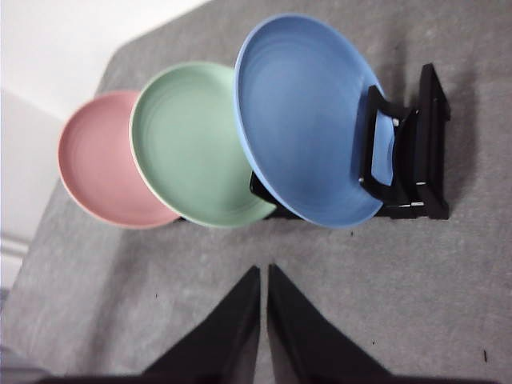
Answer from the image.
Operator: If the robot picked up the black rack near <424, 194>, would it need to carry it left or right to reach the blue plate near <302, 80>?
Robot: left
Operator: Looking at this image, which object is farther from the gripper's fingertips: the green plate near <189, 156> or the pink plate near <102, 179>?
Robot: the pink plate
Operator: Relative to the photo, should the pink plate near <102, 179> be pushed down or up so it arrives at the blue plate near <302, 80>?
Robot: up
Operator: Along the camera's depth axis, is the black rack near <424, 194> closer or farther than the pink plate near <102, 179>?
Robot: closer
